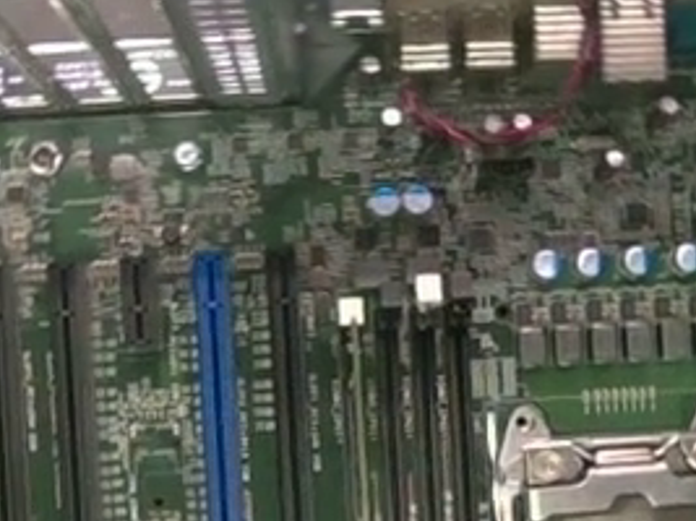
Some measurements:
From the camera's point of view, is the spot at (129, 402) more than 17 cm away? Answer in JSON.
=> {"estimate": true}
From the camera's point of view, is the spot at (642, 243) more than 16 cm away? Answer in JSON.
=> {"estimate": true}
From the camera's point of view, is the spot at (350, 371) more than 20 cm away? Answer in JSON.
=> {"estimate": true}
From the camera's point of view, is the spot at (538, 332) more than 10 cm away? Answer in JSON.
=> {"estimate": true}
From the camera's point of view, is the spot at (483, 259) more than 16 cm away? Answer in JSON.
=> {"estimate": true}
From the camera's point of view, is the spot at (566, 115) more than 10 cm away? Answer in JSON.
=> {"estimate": true}
